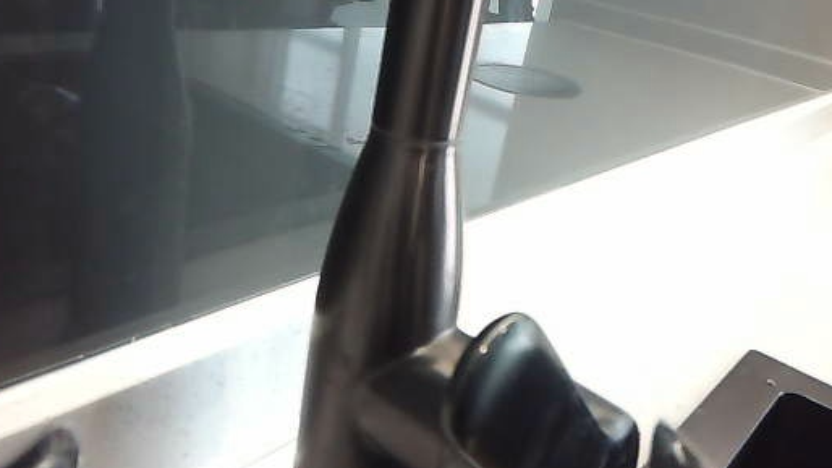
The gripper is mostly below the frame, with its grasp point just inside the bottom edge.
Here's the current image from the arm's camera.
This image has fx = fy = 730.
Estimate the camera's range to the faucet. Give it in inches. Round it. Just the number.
7
